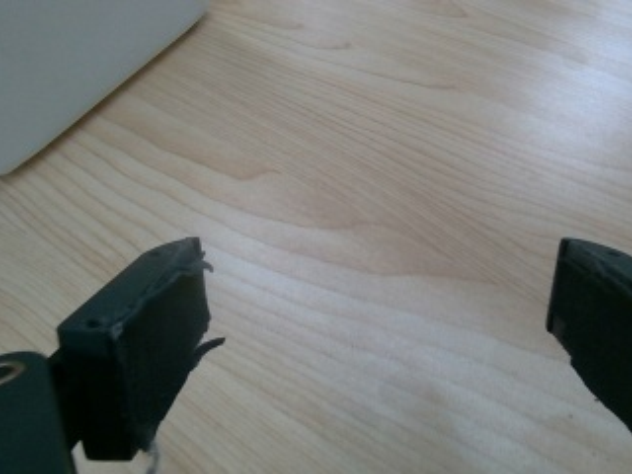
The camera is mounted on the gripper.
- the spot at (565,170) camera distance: 19.4 cm
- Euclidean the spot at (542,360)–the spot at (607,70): 17.4 cm
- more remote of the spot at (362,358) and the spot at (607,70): the spot at (607,70)
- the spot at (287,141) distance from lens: 21.1 cm
